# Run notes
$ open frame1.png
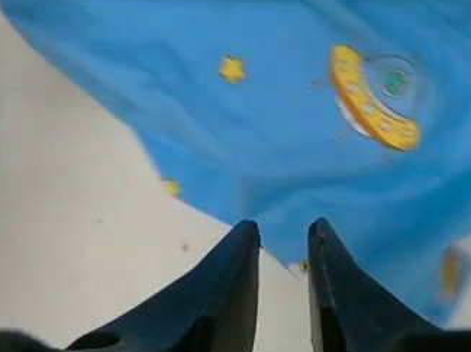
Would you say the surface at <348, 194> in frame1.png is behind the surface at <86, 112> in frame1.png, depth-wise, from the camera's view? No
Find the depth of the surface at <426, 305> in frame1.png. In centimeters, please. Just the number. 29.1
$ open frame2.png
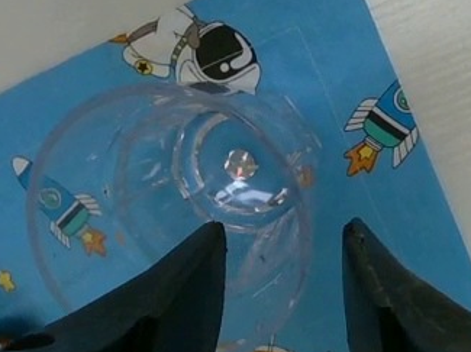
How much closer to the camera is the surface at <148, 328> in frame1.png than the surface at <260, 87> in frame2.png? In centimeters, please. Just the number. 15.3
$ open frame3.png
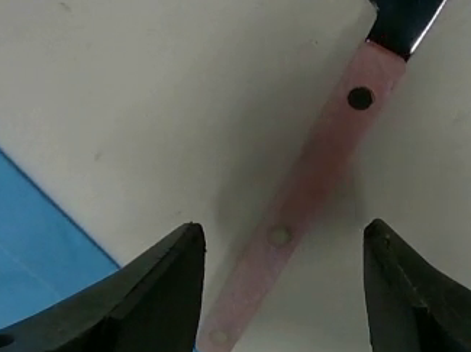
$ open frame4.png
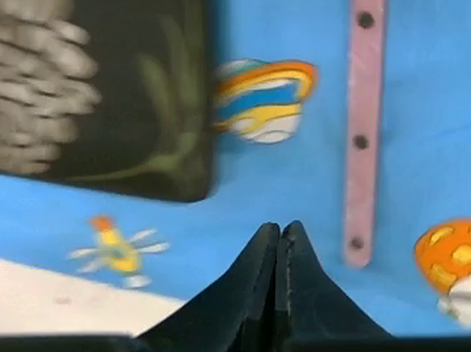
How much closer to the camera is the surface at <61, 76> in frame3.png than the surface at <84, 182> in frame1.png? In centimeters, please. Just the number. 25.3
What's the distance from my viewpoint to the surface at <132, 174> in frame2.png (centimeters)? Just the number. 25.9
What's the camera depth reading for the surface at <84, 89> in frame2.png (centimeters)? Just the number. 25.7
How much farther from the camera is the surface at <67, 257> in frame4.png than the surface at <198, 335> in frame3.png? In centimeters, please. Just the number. 13.5
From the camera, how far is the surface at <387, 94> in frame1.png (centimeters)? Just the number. 27.7
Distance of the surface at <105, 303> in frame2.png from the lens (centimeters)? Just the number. 9.5
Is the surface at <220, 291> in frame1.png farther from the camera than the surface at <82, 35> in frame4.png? No
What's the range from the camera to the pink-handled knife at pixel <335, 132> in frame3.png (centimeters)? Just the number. 14.6
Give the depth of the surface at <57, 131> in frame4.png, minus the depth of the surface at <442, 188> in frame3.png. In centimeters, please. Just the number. 12.1
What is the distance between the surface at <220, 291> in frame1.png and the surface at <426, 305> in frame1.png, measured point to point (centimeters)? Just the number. 22.5
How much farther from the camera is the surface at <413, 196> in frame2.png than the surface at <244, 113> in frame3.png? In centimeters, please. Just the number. 7.9
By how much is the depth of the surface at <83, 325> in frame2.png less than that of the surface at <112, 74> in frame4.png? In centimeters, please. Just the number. 15.9
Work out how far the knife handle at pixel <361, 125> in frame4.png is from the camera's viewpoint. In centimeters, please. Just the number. 21.4
